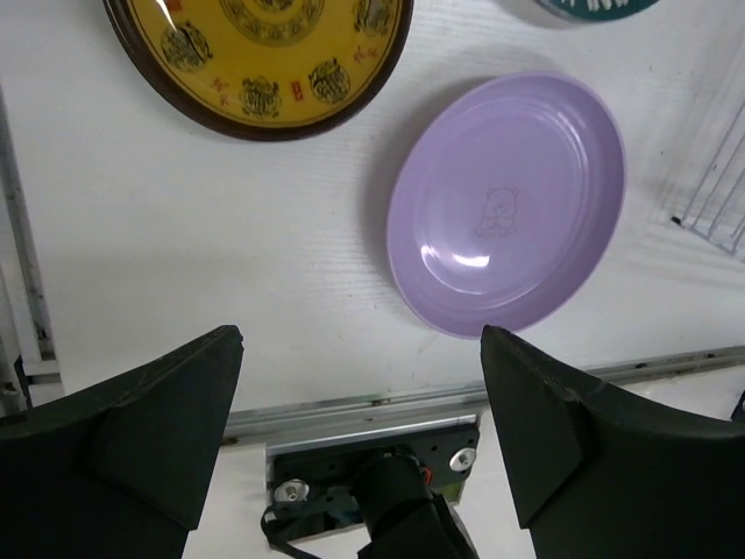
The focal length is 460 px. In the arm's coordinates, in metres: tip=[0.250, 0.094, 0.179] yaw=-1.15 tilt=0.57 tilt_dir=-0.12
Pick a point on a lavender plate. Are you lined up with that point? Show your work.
Lavender plate: at (508, 200)
Spot straight below the gripper: (285, 212)
Error right in the image ≈ 0.167 m
Error up in the image ≈ -0.004 m
Image right, in the arm's axes = (cos(yaw), sin(yaw)) = (cos(-1.15), sin(-1.15)) = (0.408, -0.913)
Image up, in the arm's axes = (-sin(yaw), cos(yaw)) = (0.913, 0.408)
Move = error right × image right + error up × image up = 0.167 × (0.408, -0.913) + (-0.004) × (0.913, 0.408) = (0.064, -0.154) m
New position = tip + move = (0.250, 0.094) + (0.064, -0.154) = (0.314, -0.060) m
Distance to move = √(0.064² + (-0.154)²) = 0.167 m
Lined up (within 0.02 m)? 0.167 ≥ 0.02, so no
